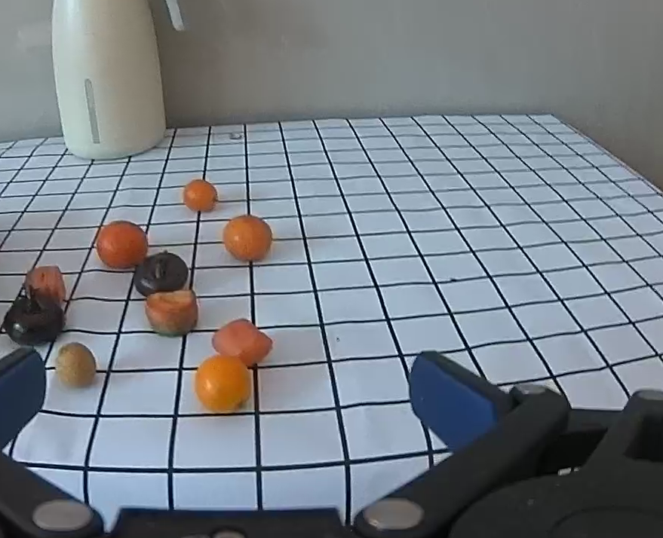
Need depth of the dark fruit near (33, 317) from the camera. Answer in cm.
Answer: 34.3 cm
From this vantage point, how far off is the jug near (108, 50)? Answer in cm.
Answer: 56.3 cm
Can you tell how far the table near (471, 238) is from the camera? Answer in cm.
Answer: 49.3 cm
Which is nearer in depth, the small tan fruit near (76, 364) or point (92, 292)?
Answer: the small tan fruit near (76, 364)
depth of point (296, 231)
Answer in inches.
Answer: 19.6 in
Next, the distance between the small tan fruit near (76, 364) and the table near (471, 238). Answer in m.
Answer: 0.342 m
